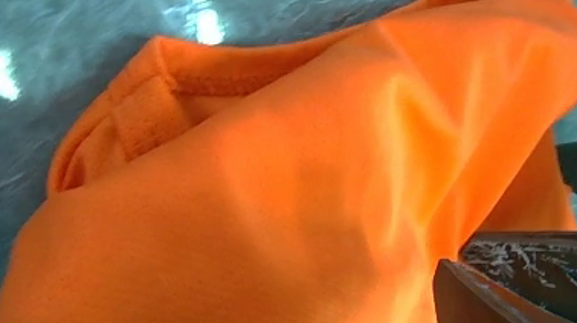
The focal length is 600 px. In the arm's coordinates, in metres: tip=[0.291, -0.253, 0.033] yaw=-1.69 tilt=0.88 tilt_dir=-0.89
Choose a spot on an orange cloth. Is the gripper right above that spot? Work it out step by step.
Orange cloth: at (222, 267)
Where the gripper would land: (262, 279)
Error right in the picture ≈ -0.026 m
Error up in the picture ≈ 0.017 m
Picture right, in the arm's axes = (cos(yaw), sin(yaw)) = (cos(-1.69), sin(-1.69)) = (-0.119, -0.993)
Picture up, in the arm's axes = (-sin(yaw), cos(yaw)) = (0.993, -0.119)
Move = error right * picture right + error up * picture up = -0.026 * (-0.119, -0.993) + 0.017 * (0.993, -0.119) = (0.020, 0.024) m
Target = tip + move = (0.291, -0.253) + (0.020, 0.024) = (0.311, -0.229) m
Distance to move = sqrt(0.020^2 + 0.024^2) = 0.031 m
Lined up (within 0.02 m)? 0.031 >= 0.02, so no
